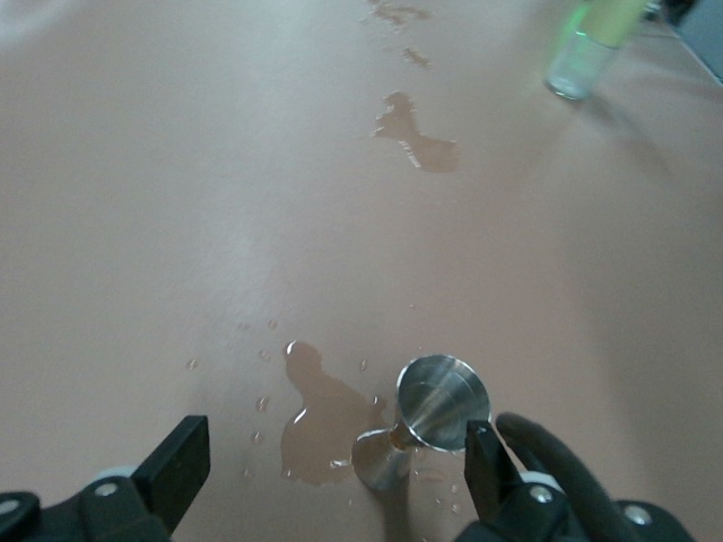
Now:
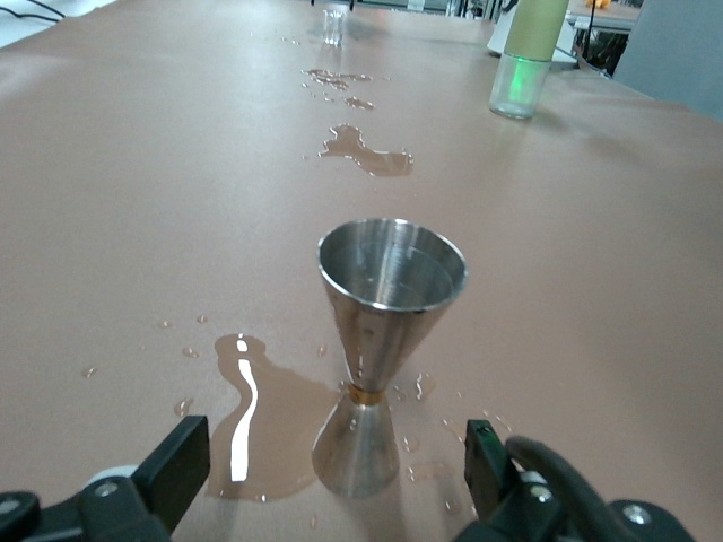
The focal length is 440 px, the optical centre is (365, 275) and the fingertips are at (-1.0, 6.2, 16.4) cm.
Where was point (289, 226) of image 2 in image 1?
[343, 228]
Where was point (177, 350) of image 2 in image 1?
[255, 352]
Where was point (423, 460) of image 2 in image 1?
[427, 466]
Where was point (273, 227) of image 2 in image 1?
[328, 227]
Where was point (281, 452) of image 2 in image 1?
[330, 448]
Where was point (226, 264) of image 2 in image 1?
[292, 269]
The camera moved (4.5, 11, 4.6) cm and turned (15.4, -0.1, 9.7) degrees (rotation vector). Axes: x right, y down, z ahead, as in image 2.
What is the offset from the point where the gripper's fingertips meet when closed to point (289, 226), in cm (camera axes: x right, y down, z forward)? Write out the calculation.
Same point in image 1: (343, 228)
Lens distortion: small
Without the rotation = (343, 228) rotated by (-15.4, 0.1, -9.7) degrees = (346, 351)
Disparity in y = 351 - 226 = 125 px
Pixels from centre = 351 - 275 = 76 px
Depth = (focal length * move down - pixels from centre * move ahead) / disparity = (440 * 11 - 76 * 4.6) / 125 = (4840 - 349.6) / 125 = 4490.4 / 125 = 35.9 cm
Right of the camera = (x - centre x) * depth / focal length = (289 - 365) * 35.9 / 440 = -6.2 cm
Down from the camera = (y - centre y) * depth / focal length = (226 - 275) * 35.9 / 440 = -4.0 cm
From the fingertips = (right, down, depth) - fingertips = (-6.2, -4.0, 35.9) - (-1.0, 6.2, 16.4) = (-5.2, -10.2, 19.5) cm
If I closed now, would that point be between the fingertips? no
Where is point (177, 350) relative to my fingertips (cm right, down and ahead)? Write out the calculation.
Same point in image 1: (255, 352)
Lens distortion: small
Without the rotation = (255, 352) rotated by (-15.4, 0.1, -9.7) degrees = (272, 503)
Disparity in y = 503 - 350 = 153 px
Pixels from centre = 503 - 275 = 228 px
Depth = (focal length * move down - pixels from centre * move ahead) / disparity = (440 * 11 - 228 * 4.6) / 153 = (4840 - 1048.8) / 153 = 3791.2 / 153 = 24.8 cm
Right of the camera = (x - centre x) * depth / focal length = (177 - 365) * 24.8 / 440 = -10.6 cm
Down from the camera = (y - centre y) * depth / focal length = (350 - 275) * 24.8 / 440 = 4.2 cm
From the fingertips = (right, down, depth) - fingertips = (-10.6, 4.2, 24.8) - (-1.0, 6.2, 16.4) = (-9.6, -2.0, 8.4) cm
If I closed now, would that point be between the fingertips? no
